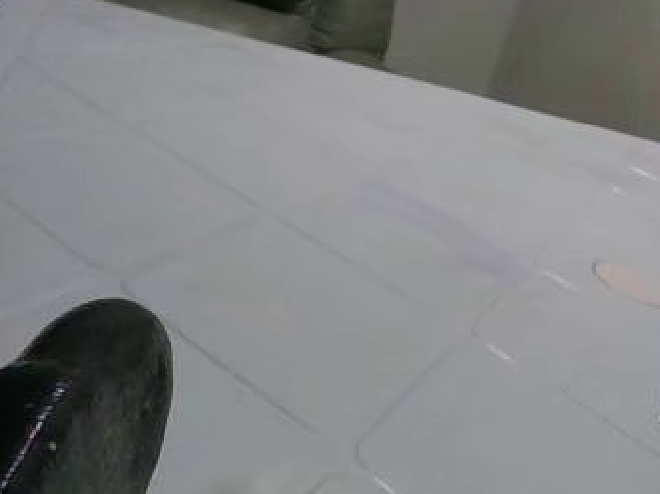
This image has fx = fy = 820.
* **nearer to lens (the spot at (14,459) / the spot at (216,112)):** spot at (14,459)
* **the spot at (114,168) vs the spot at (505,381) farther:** spot at (114,168)
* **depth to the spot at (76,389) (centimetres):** 8
